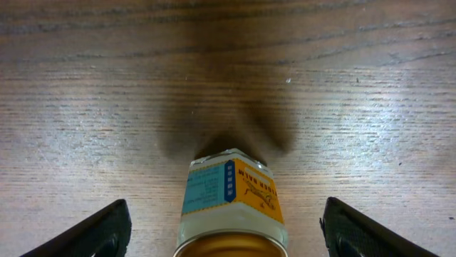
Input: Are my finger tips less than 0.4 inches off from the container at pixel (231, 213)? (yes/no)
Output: No.
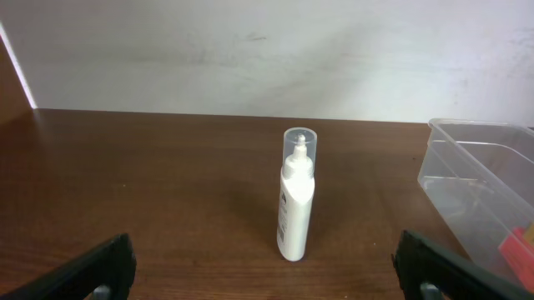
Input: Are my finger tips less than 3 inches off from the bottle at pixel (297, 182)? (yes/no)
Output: No.
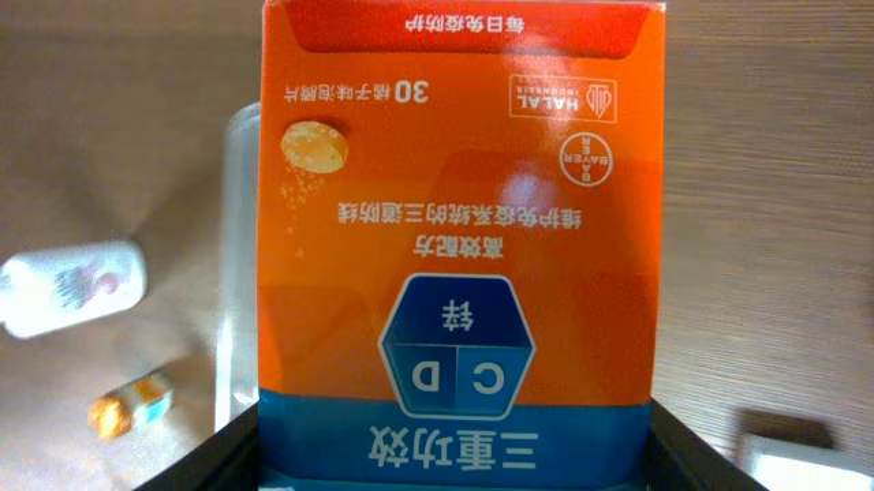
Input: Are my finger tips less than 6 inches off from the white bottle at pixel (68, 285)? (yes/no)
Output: No.
